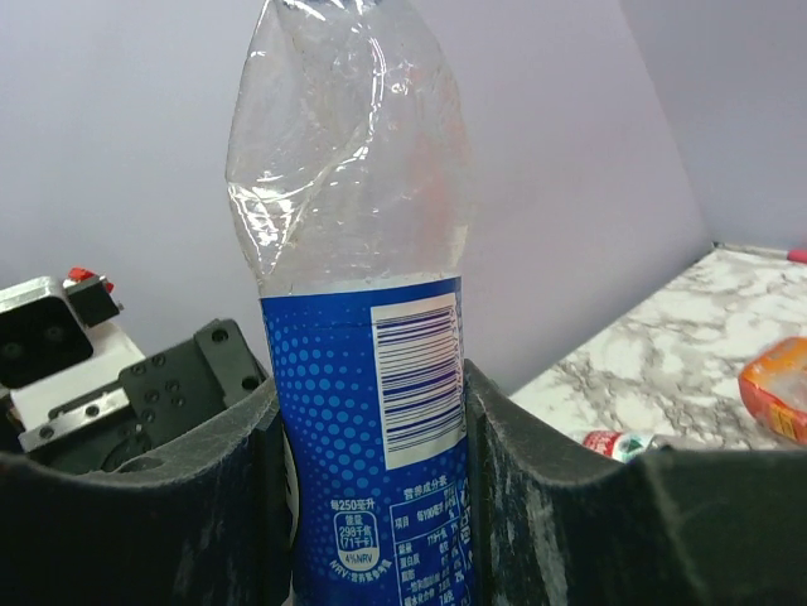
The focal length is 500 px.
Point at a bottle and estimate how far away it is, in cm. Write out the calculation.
Pixel: (348, 154)
Edge pixels: (262, 303), (460, 302)
Size in the image = √((460 - 262)² + (303 - 302)²) = 198 px
Real size ≈ 4.1 cm
Depth = focal length × real size / size in the image = 500 × 4.1 / 198 = 10.4 cm
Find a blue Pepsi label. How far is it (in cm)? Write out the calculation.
Pixel: (368, 360)
Edge pixels: (290, 449), (465, 441)
Size in the image = √((465 - 290)² + (449 - 441)²) = 175 px
Real size ≈ 3.1 cm
Depth = focal length × real size / size in the image = 500 × 3.1 / 175 = 8.9 cm
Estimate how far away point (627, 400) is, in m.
0.692
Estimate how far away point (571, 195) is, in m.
0.833
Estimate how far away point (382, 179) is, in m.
0.099
